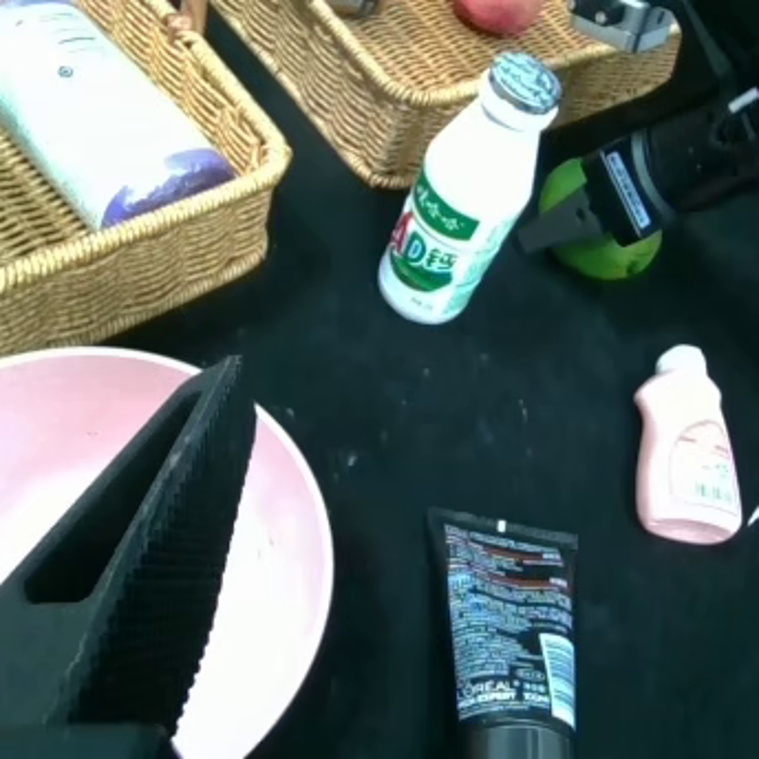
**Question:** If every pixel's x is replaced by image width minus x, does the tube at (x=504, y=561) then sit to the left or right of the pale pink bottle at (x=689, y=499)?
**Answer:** right

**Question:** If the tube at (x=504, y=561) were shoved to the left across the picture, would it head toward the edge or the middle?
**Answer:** the middle

